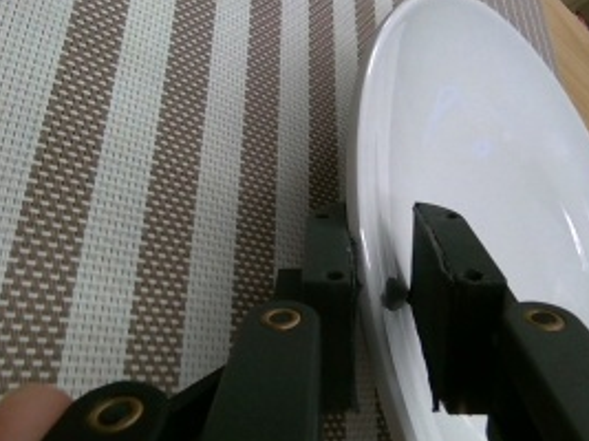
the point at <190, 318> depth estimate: 109 mm
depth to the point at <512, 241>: 184 mm
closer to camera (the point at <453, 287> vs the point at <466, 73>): the point at <453, 287>
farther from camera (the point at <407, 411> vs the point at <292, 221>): the point at <292, 221>
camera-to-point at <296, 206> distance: 136 mm
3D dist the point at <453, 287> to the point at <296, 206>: 71 mm
